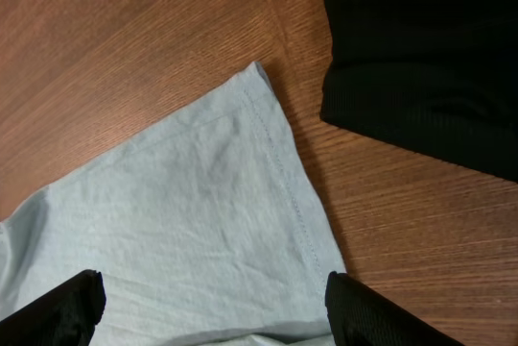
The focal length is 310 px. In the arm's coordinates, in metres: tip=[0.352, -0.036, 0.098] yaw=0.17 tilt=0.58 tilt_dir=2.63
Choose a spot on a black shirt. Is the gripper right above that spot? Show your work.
Black shirt: pixel (430, 66)
Where the gripper would land: (295, 217)
Gap right in the picture: about 0.065 m
Gap up in the picture: about 0.082 m
Picture right, in the arm's axes = (cos(yaw), sin(yaw)) = (cos(0.17), sin(0.17)) = (0.986, 0.169)
Picture up, in the arm's axes = (-sin(yaw), cos(yaw)) = (-0.169, 0.986)
Move = gap right * picture right + gap up * picture up = 0.065 * (0.986, 0.169) + 0.082 * (-0.169, 0.986) = (0.050, 0.092) m
Goal = tip + move = (0.352, -0.036) + (0.050, 0.092) = (0.402, 0.056) m
Distance to move = sqrt(0.050^2 + 0.092^2) = 0.105 m
Lined up (within 0.02 m)? 0.105 >= 0.02, so no
